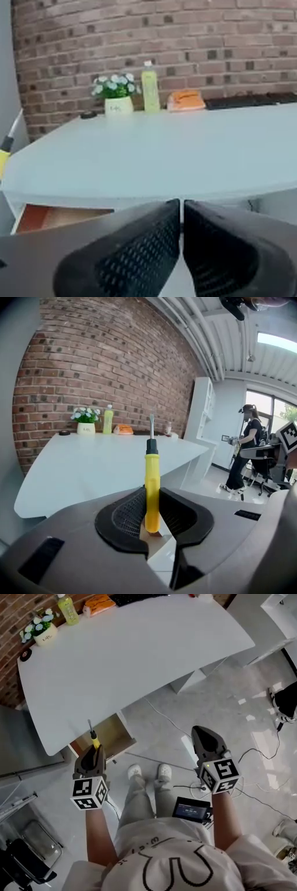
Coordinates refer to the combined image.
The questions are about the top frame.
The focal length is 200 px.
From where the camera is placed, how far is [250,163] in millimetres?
367

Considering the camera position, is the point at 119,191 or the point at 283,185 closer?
the point at 283,185

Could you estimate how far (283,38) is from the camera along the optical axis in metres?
0.683

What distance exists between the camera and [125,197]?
1.134 ft

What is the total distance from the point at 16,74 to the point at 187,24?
0.926m

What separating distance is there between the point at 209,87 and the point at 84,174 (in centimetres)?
66.3

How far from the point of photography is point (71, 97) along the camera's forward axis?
95.5cm

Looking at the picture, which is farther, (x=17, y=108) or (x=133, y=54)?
(x=17, y=108)

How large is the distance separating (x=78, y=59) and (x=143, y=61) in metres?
0.320

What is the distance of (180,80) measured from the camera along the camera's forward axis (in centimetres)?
84.4

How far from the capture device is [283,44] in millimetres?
693

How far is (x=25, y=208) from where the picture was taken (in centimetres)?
53.5

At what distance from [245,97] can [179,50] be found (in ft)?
1.203

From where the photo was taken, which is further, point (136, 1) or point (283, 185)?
point (136, 1)

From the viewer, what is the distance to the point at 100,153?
52.4 centimetres

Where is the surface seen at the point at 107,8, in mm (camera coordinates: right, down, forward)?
(-209, -612, 754)

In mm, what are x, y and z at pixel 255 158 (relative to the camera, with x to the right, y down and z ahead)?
(220, 27, 379)
